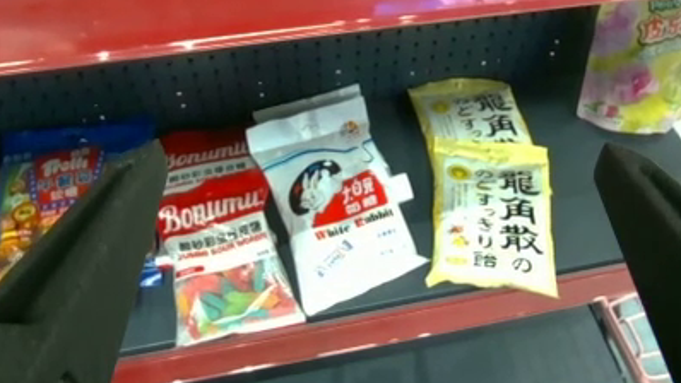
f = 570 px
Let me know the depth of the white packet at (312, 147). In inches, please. 24.7 inches
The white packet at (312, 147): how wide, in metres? 0.119 metres
